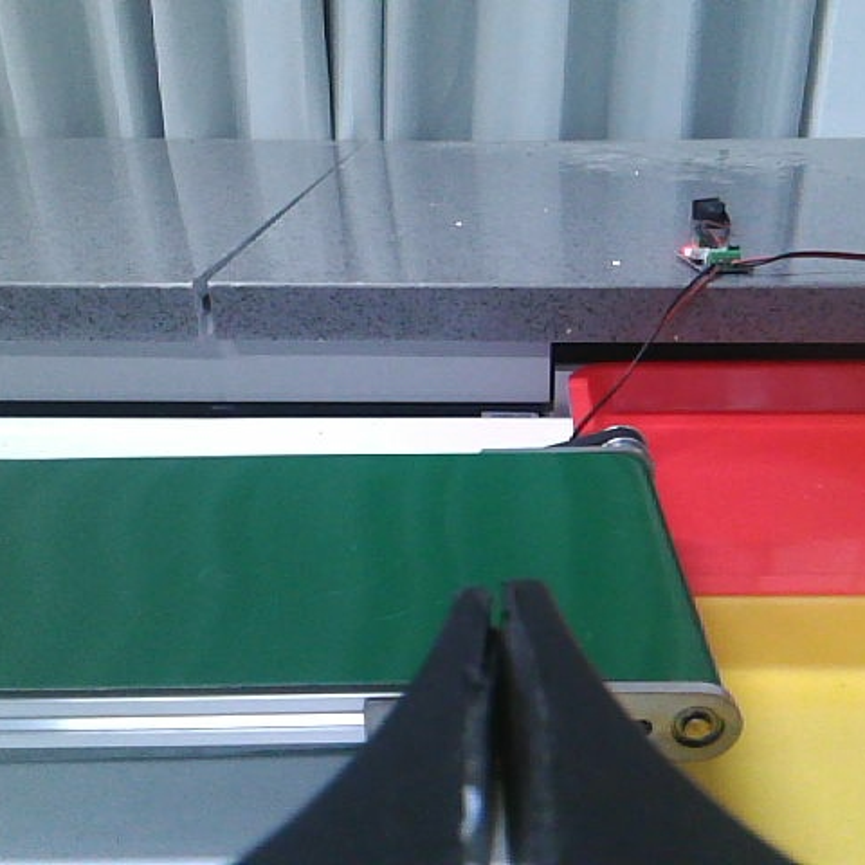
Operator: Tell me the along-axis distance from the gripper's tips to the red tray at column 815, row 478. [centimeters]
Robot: 37.6 centimeters from the fingertips.
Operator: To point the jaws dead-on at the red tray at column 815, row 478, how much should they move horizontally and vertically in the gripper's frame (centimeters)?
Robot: Move the gripper 18.1 centimeters right and 14.8 centimeters down.
